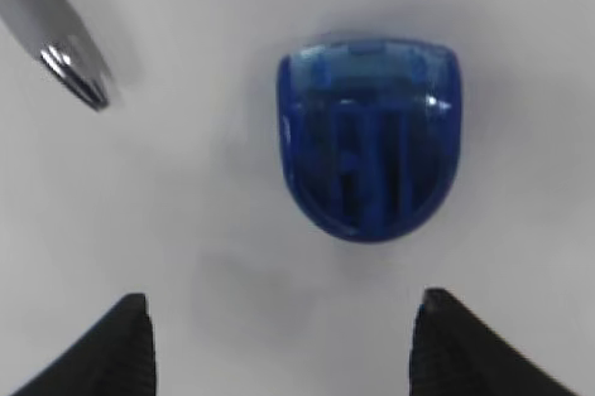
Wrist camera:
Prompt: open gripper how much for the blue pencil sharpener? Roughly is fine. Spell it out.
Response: four centimetres

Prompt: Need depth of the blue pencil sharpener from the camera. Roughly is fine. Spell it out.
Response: thirteen centimetres

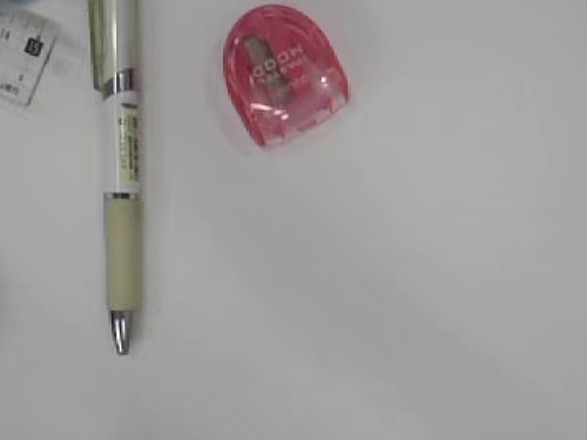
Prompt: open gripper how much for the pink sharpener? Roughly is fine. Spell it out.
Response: four centimetres

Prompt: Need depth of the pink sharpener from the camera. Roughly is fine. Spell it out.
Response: twenty-six centimetres

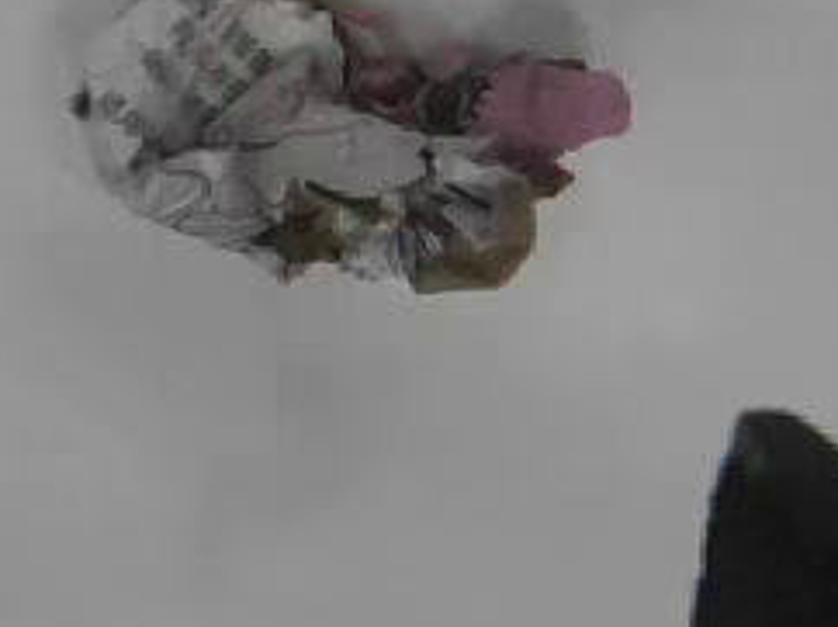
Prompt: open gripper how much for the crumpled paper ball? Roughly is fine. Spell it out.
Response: three centimetres

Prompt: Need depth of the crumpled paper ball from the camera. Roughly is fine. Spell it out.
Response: nineteen centimetres

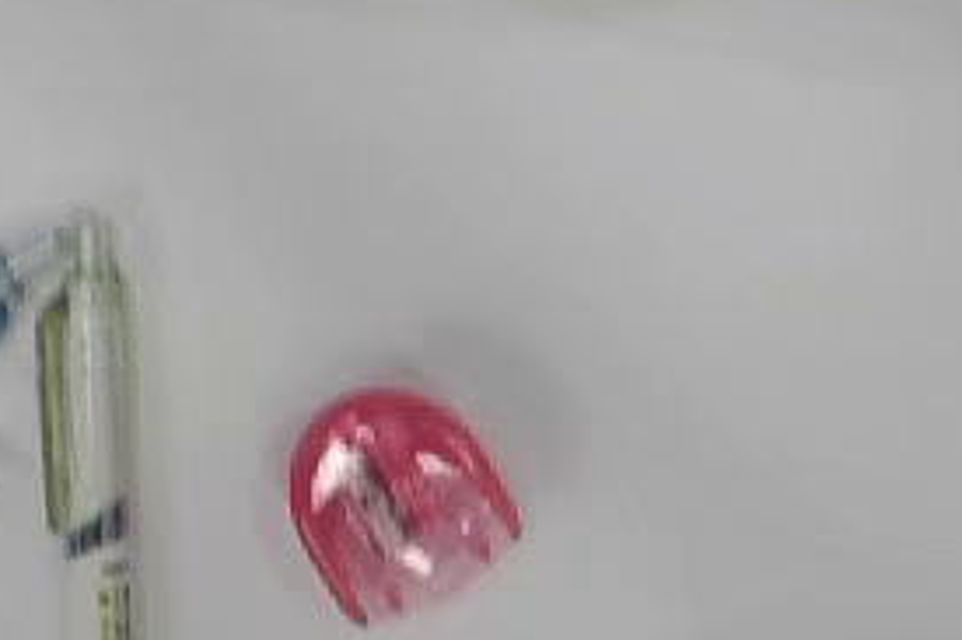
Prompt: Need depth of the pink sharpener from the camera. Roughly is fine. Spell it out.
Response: thirty centimetres

